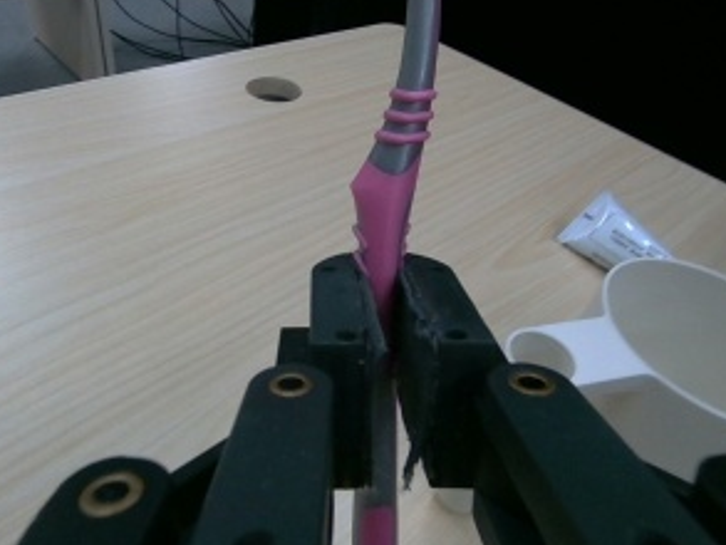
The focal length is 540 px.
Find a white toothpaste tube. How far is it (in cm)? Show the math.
Location: (605, 234)
Edges: (597, 263), (637, 223)
Size in the image = √((637 - 597)² + (263 - 223)²) = 57 px
Physical size ≈ 3.5 cm
Depth = focal length × physical size / size in the image = 540 × 3.5 / 57 = 33.2 cm
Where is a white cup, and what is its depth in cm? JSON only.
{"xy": [704, 375], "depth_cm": 21.2}
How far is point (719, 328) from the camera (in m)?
0.207
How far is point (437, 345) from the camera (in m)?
0.075
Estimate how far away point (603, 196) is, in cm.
36.4
